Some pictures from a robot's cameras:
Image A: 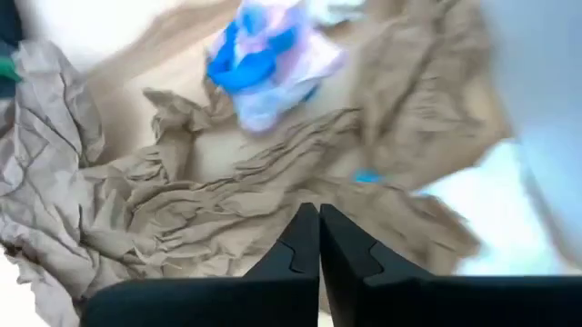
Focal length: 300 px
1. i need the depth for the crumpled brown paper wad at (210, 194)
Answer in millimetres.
141
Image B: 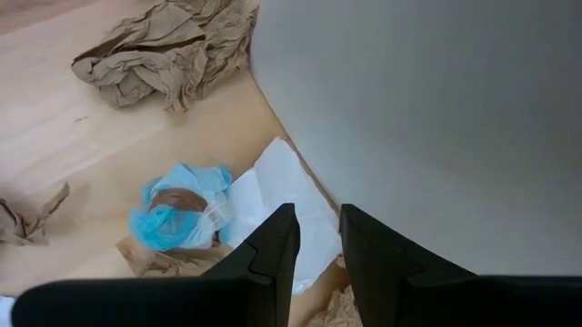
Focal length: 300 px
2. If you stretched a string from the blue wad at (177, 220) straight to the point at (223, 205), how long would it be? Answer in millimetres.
27
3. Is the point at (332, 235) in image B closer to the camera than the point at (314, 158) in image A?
no
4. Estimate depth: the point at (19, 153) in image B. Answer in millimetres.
148
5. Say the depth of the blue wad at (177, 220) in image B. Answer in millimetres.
140
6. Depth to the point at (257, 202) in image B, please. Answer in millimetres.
183
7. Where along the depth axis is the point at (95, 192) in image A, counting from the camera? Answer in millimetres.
130
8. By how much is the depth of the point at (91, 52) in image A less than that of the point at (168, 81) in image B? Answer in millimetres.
22
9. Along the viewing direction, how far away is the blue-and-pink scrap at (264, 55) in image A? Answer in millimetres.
116
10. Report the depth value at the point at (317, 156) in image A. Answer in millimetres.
145
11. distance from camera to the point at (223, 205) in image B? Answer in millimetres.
161
